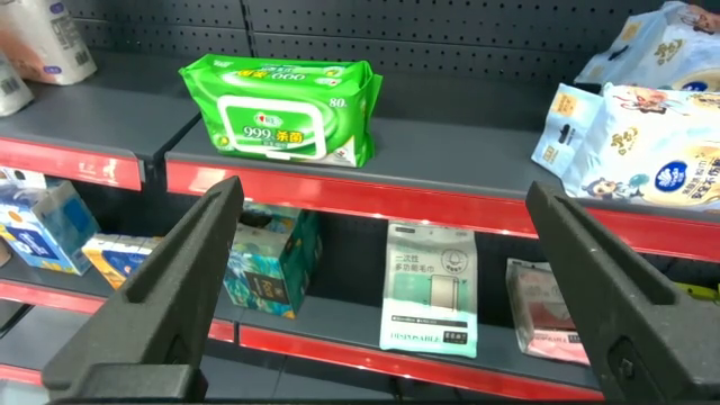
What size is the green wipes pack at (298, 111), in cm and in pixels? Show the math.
True size ≈ 19.3 cm
Endpoints: (198, 107), (371, 114)
Apparent size = √((371 - 198)² + (114 - 107)²) = 173 px
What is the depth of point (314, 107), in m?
0.37
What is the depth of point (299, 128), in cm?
39.0
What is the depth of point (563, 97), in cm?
37.0
